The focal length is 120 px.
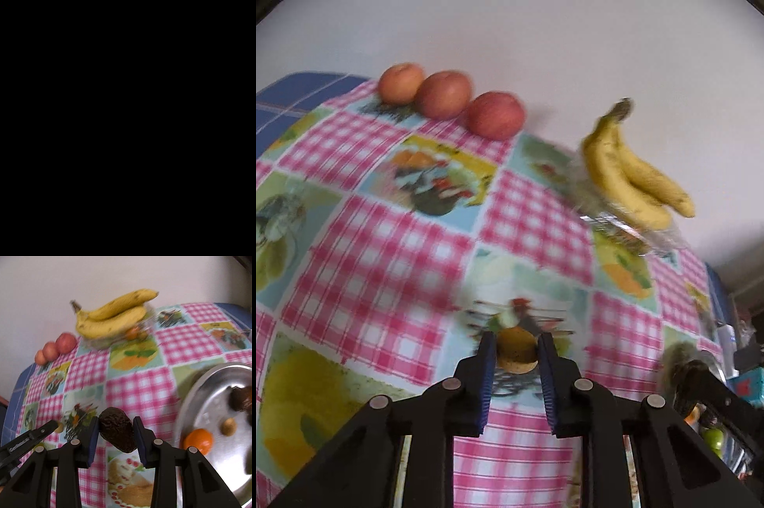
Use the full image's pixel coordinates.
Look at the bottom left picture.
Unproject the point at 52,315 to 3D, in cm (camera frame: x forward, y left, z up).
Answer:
(32.6, 26.4, 25.5)

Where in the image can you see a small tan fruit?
(228, 427)

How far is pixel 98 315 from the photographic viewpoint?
250 mm

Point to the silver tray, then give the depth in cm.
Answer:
[210, 382], 14.3 cm

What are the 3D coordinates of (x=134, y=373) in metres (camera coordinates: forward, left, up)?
(0.220, -0.016, 0.015)

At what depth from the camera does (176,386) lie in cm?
18.1

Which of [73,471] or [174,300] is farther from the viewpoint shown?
[174,300]

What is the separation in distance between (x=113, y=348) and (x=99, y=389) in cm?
11.7

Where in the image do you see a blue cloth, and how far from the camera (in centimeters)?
(18,387), 46.2 centimeters

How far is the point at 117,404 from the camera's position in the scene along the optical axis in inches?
8.03

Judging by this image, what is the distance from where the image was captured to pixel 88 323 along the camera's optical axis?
248mm

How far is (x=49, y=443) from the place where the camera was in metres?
0.212

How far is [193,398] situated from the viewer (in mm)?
139

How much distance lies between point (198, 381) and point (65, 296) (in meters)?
0.430

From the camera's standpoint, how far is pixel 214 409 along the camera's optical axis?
0.142 meters

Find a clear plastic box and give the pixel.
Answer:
(115,339)

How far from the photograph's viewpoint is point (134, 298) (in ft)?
0.726

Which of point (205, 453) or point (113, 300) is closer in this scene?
point (205, 453)

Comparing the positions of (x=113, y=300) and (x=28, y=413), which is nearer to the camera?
(x=113, y=300)

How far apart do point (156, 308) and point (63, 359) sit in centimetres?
35.9

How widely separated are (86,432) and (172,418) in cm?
12.9
